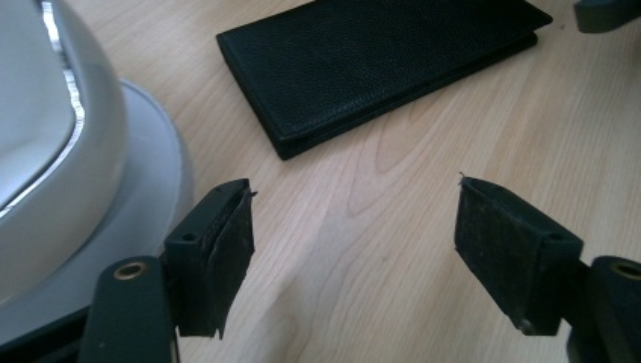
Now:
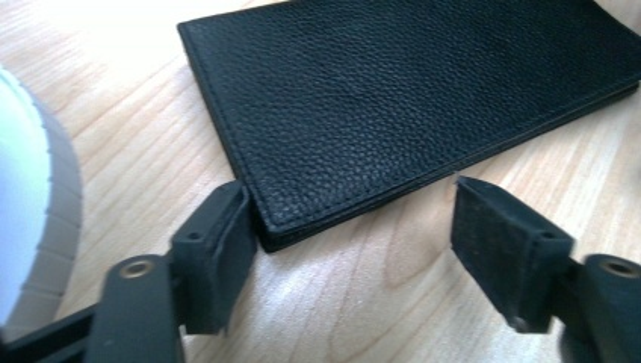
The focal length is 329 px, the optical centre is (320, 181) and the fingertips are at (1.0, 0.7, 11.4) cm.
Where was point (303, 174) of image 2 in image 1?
[297, 111]
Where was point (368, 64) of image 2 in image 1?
[335, 45]
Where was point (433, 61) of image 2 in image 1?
[377, 38]
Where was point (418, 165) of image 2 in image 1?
[366, 100]
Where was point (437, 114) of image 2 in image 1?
[379, 70]
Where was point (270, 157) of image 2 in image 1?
[277, 104]
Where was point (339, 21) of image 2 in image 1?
[316, 21]
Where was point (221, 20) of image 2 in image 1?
[242, 29]
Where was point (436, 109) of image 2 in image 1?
[378, 67]
